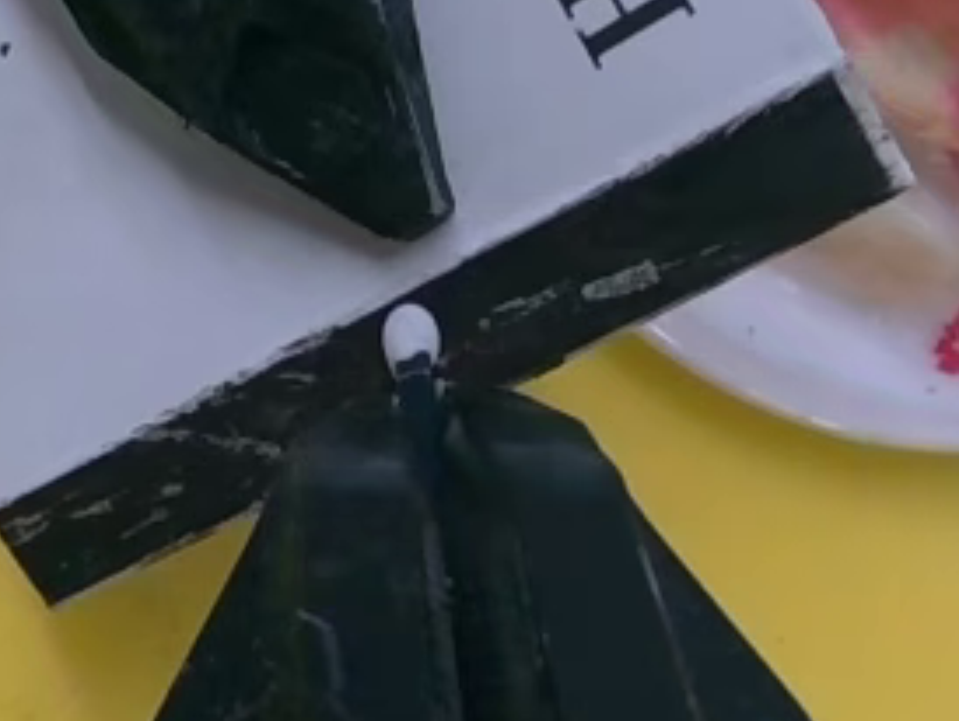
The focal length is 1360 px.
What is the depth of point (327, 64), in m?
0.105
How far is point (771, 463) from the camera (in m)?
0.185
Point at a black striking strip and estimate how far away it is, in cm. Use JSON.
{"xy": [792, 173], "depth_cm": 10.0}
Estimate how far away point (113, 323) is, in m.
0.120
